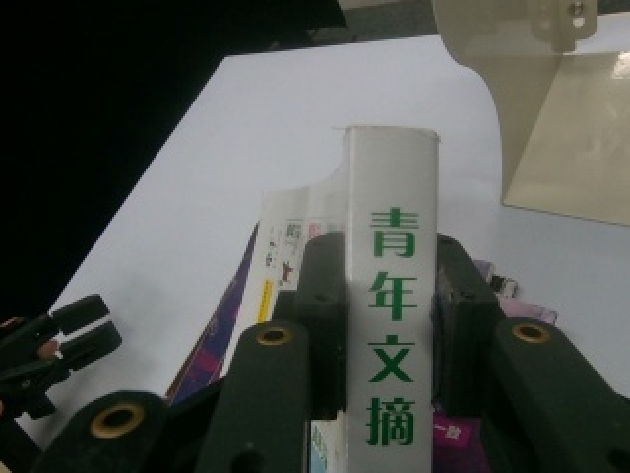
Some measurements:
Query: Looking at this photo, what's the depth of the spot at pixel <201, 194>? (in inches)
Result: 18 in
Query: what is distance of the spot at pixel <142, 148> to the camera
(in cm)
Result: 134 cm
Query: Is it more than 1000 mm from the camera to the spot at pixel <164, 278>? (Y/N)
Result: N
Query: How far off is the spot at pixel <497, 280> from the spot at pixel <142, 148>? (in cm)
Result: 130 cm
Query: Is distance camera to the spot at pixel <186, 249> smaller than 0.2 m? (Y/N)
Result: N
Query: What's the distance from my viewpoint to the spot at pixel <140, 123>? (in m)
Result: 1.33 m
